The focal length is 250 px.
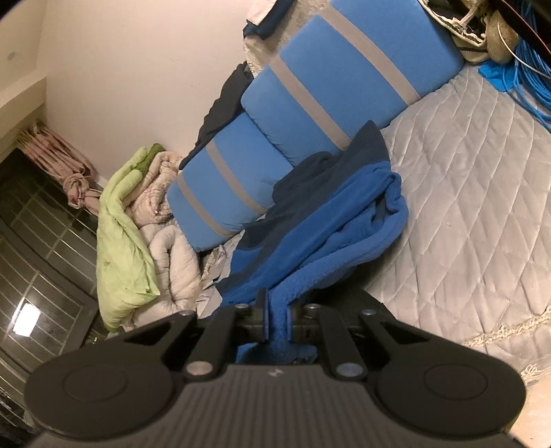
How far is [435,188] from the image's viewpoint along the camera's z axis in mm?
325

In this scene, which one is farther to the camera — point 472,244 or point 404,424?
point 472,244

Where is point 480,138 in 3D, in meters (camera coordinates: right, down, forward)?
(0.318, -0.149, 0.280)

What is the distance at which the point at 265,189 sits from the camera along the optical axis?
81.6 cm

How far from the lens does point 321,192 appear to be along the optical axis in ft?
1.841

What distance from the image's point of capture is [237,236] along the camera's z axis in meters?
1.001

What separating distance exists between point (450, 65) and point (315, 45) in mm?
325

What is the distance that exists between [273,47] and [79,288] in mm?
1806

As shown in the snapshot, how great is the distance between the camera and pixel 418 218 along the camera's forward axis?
1.064 feet

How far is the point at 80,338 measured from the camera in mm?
1245

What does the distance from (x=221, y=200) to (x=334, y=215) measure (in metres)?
0.552

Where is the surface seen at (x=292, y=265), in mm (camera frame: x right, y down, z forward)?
(33, 58, 486)

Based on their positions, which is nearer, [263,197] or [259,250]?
[259,250]

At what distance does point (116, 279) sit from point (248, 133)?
70.7 cm

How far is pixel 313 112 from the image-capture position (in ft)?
1.984

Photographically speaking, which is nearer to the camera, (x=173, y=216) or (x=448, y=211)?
(x=448, y=211)

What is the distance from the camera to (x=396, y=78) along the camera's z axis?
0.456 m
